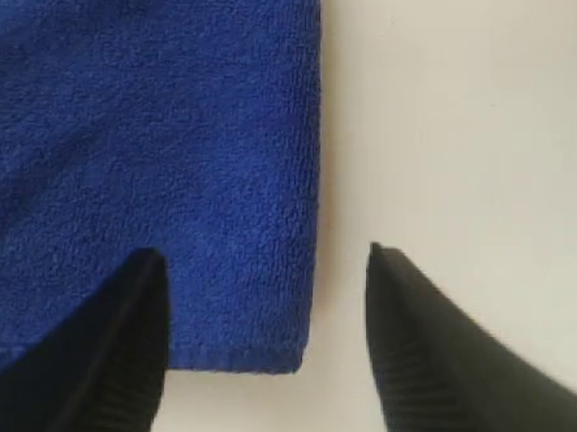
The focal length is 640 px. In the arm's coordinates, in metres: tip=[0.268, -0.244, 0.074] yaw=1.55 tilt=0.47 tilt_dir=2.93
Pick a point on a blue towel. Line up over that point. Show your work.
Blue towel: at (82, 16)
Spot straight below the gripper: (250, 269)
Gap right in the image ≈ -0.044 m
Gap up in the image ≈ 0.066 m
Image right, in the arm's axes = (cos(yaw), sin(yaw)) = (cos(1.55), sin(1.55)) = (0.021, 1.000)
Image up, in the arm's axes = (-sin(yaw), cos(yaw)) = (-1.000, 0.021)
Move = gap right * image right + gap up * image up = -0.044 * (0.021, 1.000) + 0.066 * (-1.000, 0.021) = (-0.067, -0.043) m
New position = tip + move = (0.268, -0.244) + (-0.067, -0.043) = (0.201, -0.287) m
Length of the move = sqrt((-0.067)^2 + (-0.043)^2) = 0.080 m
Lined up already (within 0.02 m)? 0.080 >= 0.02, so no
